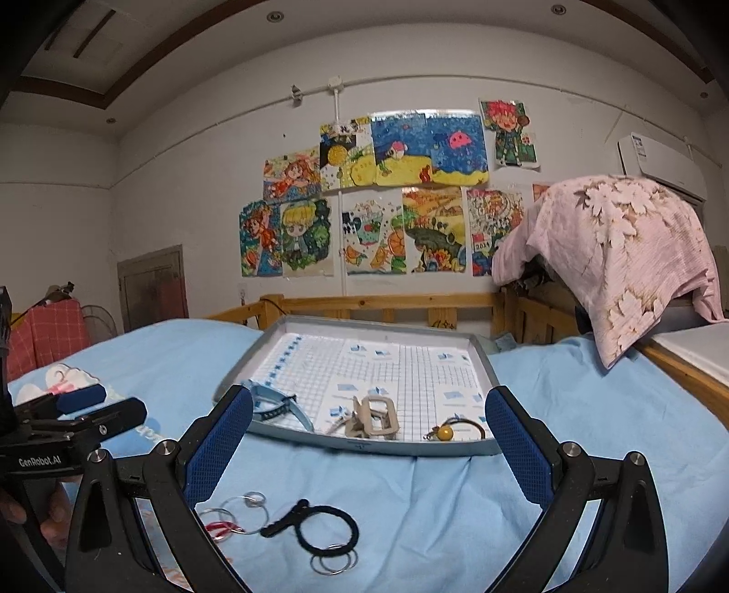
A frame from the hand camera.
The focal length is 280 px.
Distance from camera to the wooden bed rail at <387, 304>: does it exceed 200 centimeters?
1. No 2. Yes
1. No
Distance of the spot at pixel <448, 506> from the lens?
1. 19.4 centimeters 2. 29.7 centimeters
1. 19.4 centimeters
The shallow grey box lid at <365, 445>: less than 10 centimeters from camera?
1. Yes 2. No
2. No
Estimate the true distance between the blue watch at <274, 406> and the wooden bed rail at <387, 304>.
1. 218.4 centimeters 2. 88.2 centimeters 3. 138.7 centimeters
2. 88.2 centimeters
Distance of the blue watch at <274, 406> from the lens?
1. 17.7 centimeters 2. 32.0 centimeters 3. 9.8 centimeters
2. 32.0 centimeters
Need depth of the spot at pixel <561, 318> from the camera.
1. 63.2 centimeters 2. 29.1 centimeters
1. 63.2 centimeters
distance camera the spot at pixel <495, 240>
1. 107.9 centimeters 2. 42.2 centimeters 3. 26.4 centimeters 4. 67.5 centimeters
1. 107.9 centimeters
